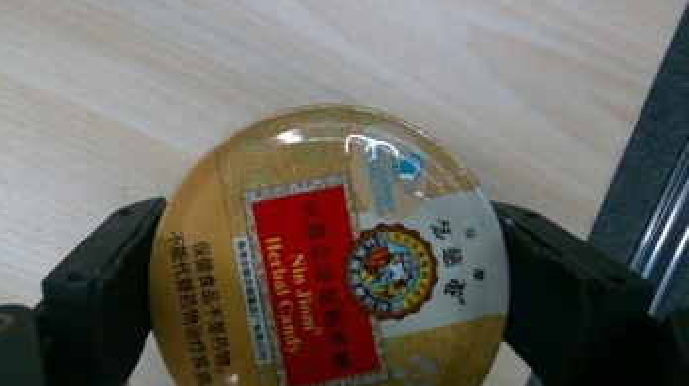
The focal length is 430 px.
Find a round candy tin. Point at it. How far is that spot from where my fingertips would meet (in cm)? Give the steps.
Where the fingertips would meet: at (318, 224), depth ≈ 11.2 cm
Round candy tin: at (329, 282), depth ≈ 7.1 cm
Ahead = object depth - fingertip depth = 7.1 - 11.2 = -4.1 cm
Right of the fingertips ≈ -0.1 cm
Down from the fingertips ≈ 0.7 cm
Distance = √(ahead² + right² + down²) = √((-4.1)² + (-0.1)² + 0.7²) = 4.2 cm
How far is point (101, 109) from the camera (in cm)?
12.0
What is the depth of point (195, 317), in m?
0.07
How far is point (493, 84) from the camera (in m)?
0.13
